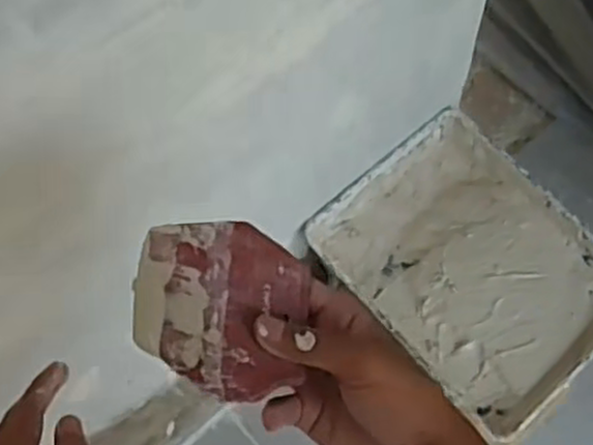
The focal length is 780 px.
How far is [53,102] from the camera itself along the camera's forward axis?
0.493 m

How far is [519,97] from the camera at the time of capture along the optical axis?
1.618 m

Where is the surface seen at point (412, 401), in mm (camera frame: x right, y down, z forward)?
(60, 93, 405)

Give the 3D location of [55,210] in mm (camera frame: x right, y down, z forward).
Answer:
(-177, -9, 580)

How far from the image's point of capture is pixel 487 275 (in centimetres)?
97.2

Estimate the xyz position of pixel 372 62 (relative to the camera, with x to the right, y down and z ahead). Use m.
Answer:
(0.075, -0.158, 0.775)

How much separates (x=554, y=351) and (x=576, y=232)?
160 millimetres

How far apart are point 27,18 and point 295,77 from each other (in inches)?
11.55

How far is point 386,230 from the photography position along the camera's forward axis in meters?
1.054

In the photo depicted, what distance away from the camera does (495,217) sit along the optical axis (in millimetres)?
1018

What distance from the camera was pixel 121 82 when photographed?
52.4cm

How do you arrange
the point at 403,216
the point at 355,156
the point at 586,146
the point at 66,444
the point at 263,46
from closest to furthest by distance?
the point at 66,444
the point at 263,46
the point at 355,156
the point at 403,216
the point at 586,146

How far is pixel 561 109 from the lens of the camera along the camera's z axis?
1537 millimetres

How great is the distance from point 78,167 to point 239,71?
0.487 ft

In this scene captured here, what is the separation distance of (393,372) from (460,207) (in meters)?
0.661

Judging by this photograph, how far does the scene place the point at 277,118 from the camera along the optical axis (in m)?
0.708

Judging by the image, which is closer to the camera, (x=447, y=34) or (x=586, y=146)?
(x=447, y=34)

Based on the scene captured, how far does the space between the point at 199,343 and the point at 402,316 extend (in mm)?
616

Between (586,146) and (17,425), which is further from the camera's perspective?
(586,146)

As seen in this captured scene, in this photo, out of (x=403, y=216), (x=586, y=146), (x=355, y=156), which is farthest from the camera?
(x=586, y=146)

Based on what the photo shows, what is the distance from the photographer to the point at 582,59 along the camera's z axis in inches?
49.11

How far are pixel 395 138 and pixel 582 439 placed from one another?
26.88 inches
